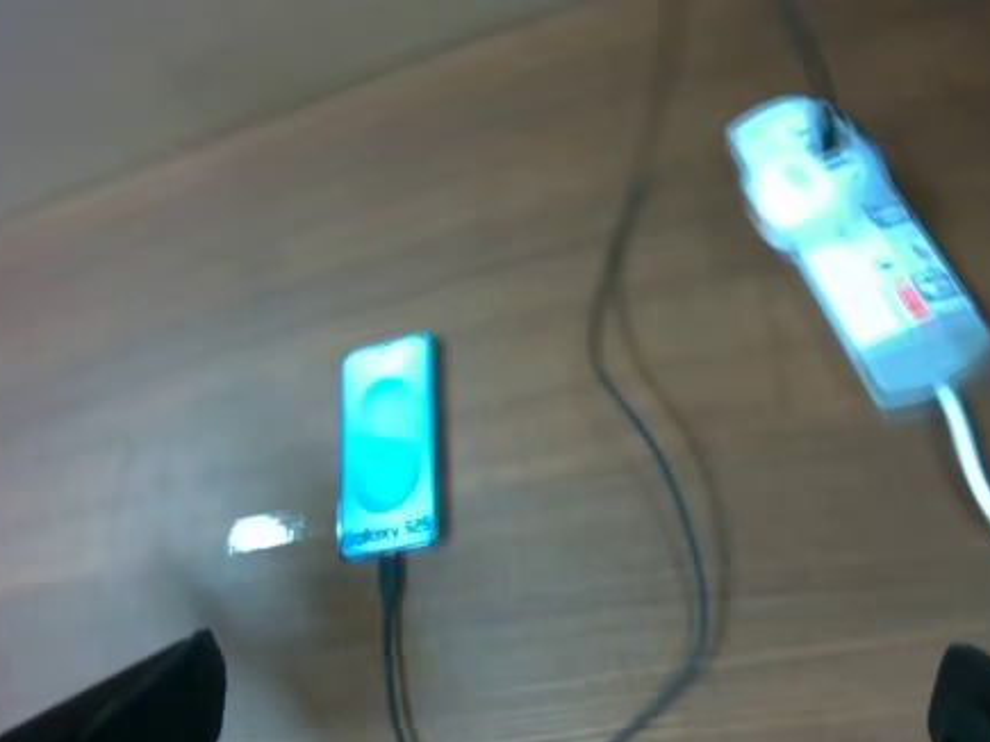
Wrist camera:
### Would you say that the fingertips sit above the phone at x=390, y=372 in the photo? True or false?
False

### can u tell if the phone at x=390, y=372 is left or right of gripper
Left

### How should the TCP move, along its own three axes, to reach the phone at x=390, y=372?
0.129 m left / 0.114 m down / 0.391 m forward

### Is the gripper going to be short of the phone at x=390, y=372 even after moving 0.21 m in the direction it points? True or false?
True

